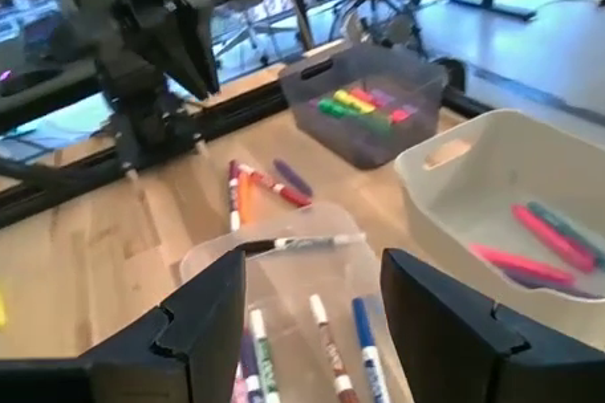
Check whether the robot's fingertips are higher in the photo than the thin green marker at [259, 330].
yes
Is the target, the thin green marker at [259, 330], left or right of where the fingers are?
left
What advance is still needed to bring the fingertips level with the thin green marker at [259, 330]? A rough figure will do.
20 cm
